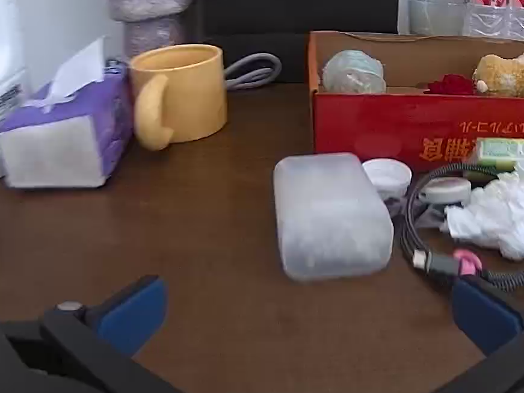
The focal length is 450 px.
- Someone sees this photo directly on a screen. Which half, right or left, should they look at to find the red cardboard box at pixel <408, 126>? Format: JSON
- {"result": "right"}
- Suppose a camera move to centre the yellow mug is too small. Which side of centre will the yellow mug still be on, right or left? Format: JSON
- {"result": "left"}
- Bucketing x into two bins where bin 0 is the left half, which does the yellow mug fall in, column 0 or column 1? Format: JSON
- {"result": "column 0"}
